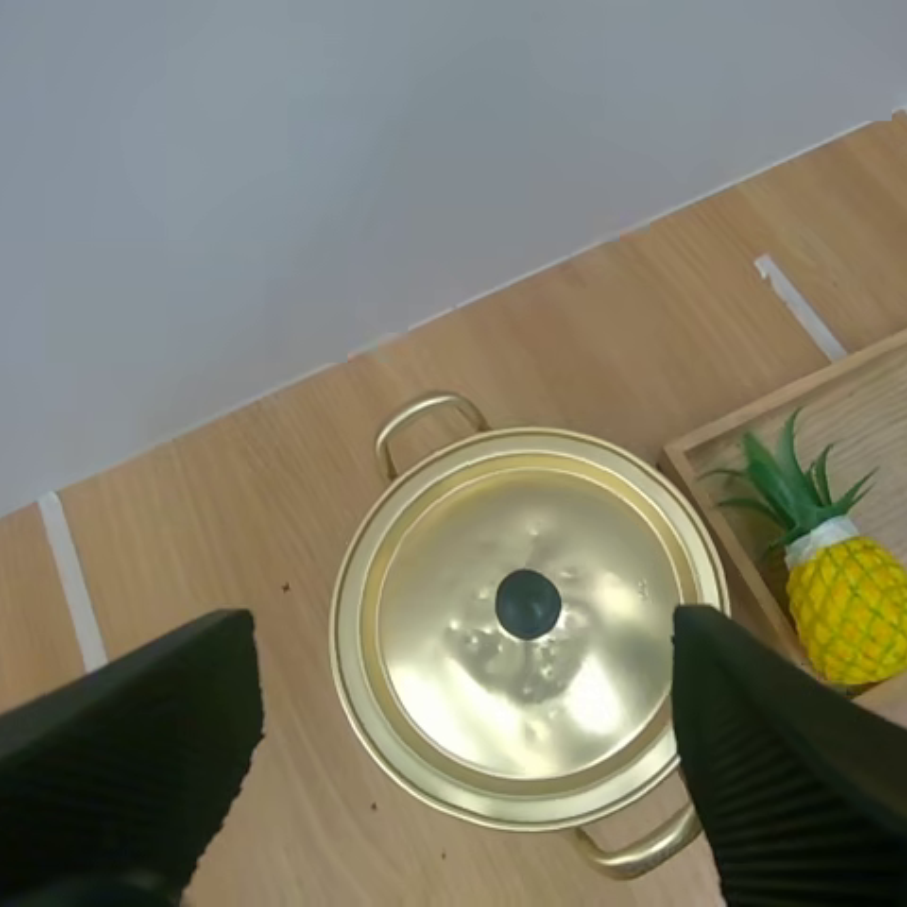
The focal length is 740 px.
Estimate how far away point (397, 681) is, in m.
0.312
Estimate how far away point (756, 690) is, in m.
0.083
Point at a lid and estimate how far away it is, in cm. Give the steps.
Location: (603, 650)
Opposite edges: (458, 819), (584, 435)
Apparent size = sqrt((584 - 458)^2 + (819 - 435)^2) = 404 px
True size ≈ 17.1 cm
Distance from the camera = focal length * true size / apparent size = 740 * 17.1 / 404 = 31.3 cm
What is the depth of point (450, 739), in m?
0.301
